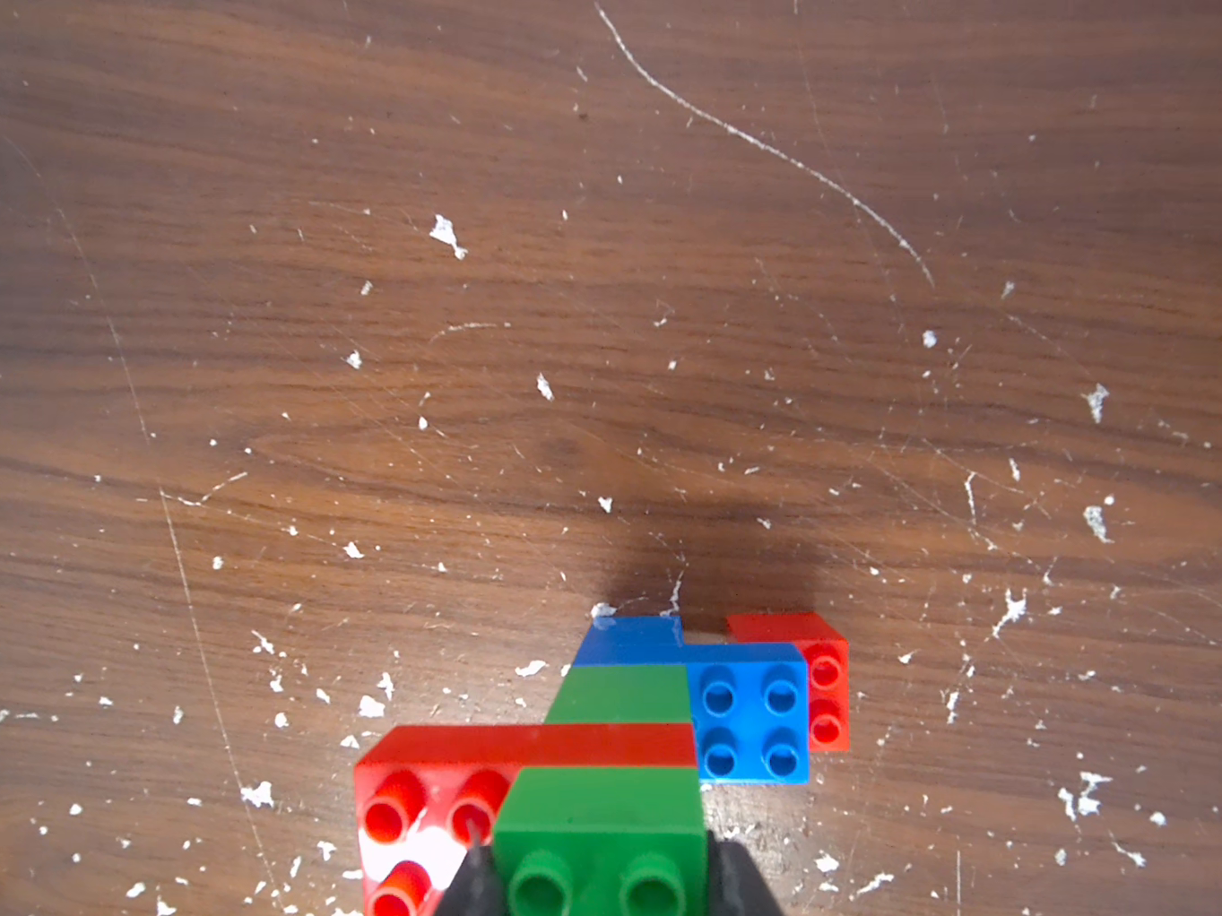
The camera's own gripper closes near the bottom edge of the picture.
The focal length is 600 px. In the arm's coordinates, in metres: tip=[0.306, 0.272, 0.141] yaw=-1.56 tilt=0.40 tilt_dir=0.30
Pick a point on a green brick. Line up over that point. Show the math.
Green brick: at (621, 692)
Going straight down, the gripper lands at: (591, 886)
Error right in the picture ≈ 0.001 m
Error up in the picture ≈ 0.016 m
Picture right, in the arm's axes = (cos(yaw), sin(yaw)) = (cos(-1.56), sin(-1.56)) = (0.011, -1.000)
Picture up, in the arm's axes = (-sin(yaw), cos(yaw)) = (1.000, 0.011)
Move = error right · picture right + error up · picture up = 0.001 · (0.011, -1.000) + 0.016 · (1.000, 0.011) = (0.016, -0.001) m
New position = tip + move = (0.306, 0.272) + (0.016, -0.001) = (0.322, 0.271) m
Distance to move = √(0.016² + (-0.001)²) = 0.016 m
Lined up already (within 0.02 m)? 0.016 < 0.02, so yes
